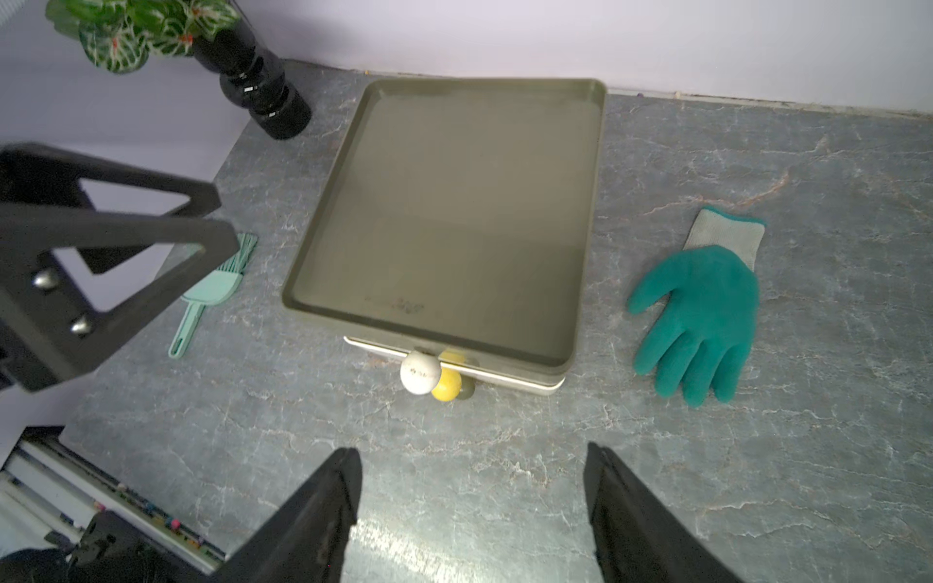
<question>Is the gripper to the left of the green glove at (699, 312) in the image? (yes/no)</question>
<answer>yes</answer>
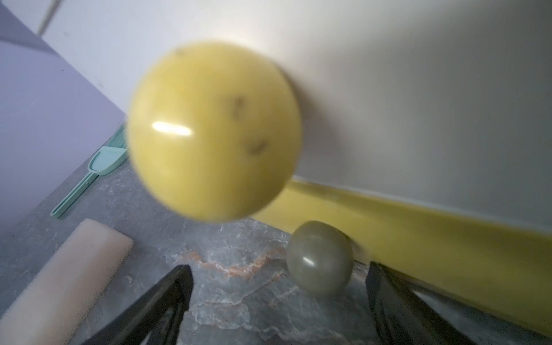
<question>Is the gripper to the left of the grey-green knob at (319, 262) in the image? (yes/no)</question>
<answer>yes</answer>
